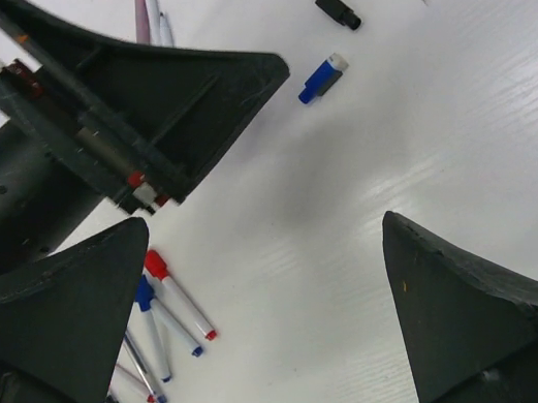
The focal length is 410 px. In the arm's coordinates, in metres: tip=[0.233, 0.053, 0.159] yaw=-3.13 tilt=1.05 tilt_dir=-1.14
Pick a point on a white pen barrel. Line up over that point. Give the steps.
White pen barrel: at (162, 313)
Going straight down, the gripper lands at: (396, 208)
Gap right in the image ≈ -0.223 m
Gap up in the image ≈ -0.102 m
Image right, in the arm's axes = (cos(yaw), sin(yaw)) = (cos(-3.13), sin(-3.13)) = (-1.000, -0.012)
Image up, in the arm's axes = (-sin(yaw), cos(yaw)) = (0.012, -1.000)
Move = gap right × image right + gap up × image up = -0.223 × (-1.000, -0.012) + (-0.102) × (0.012, -1.000) = (0.222, 0.105) m
Target = tip + move = (0.233, 0.053) + (0.222, 0.105) = (0.455, 0.158) m
Distance to move = √(0.222² + 0.105²) = 0.246 m
Already lined up (within 0.02 m)? 0.246 ≥ 0.02, so no
